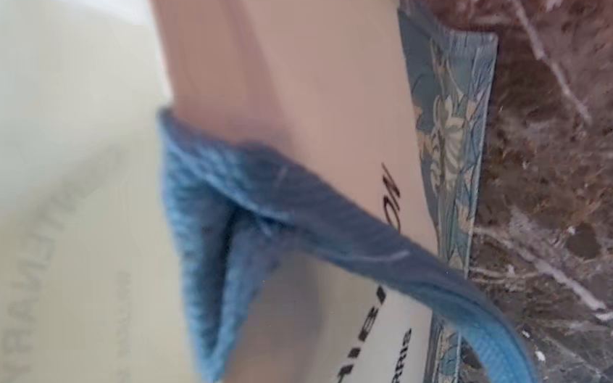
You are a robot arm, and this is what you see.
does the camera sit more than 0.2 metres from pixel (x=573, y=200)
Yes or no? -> Yes
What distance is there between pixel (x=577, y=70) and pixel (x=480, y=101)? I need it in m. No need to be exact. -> approx 0.05 metres
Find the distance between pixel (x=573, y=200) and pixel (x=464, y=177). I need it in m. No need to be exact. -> Around 0.06 metres, point to point.
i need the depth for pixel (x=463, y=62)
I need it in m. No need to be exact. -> Around 0.28 metres.
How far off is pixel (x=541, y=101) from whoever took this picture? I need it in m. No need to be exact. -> 0.25 metres.
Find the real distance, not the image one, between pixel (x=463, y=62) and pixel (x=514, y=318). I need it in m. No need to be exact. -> Roughly 0.14 metres.
